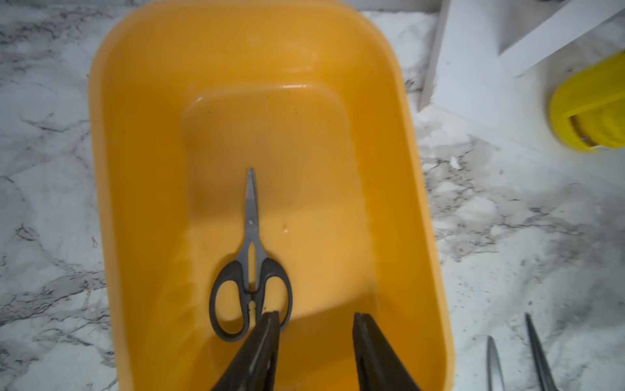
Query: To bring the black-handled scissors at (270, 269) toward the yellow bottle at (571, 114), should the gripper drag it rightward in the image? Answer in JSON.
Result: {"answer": "yes"}
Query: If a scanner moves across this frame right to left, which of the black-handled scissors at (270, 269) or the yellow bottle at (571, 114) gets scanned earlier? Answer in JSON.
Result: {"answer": "the yellow bottle"}
